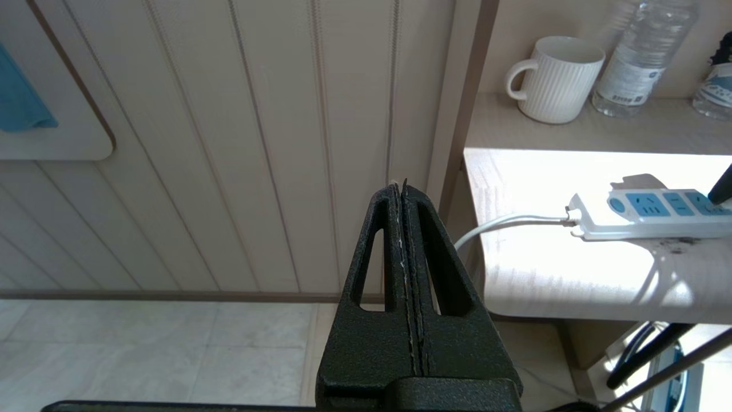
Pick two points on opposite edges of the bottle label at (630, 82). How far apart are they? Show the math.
Actual size ≈ 5.2 cm
Edge pixels: (625, 104), (634, 65)
Size in pixels = sqrt((634 - 625)^2 + (104 - 65)^2) = 40 px
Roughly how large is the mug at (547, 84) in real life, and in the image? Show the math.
Actual size ≈ 12.2 cm
Edge pixels: (532, 117), (569, 37)
Size in pixels = sqrt((569 - 532)^2 + (117 - 37)^2) = 88 px
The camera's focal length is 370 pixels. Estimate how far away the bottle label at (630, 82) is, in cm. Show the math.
Depth = focal length * actual size / size in pixels = 370 * 5.2 / 40 = 48.1 cm
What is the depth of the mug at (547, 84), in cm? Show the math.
Depth = focal length * actual size / size in pixels = 370 * 12.2 / 88 = 51.3 cm
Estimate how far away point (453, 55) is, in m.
0.507
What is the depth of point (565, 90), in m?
0.493
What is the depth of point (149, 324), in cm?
105.8
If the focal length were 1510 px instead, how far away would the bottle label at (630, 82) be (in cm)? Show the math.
Depth = focal length * actual size / size in pixels = 1510 * 5.2 / 40 = 196.3 cm
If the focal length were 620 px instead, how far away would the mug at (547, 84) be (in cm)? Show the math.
Depth = focal length * actual size / size in pixels = 620 * 12.2 / 88 = 86.0 cm
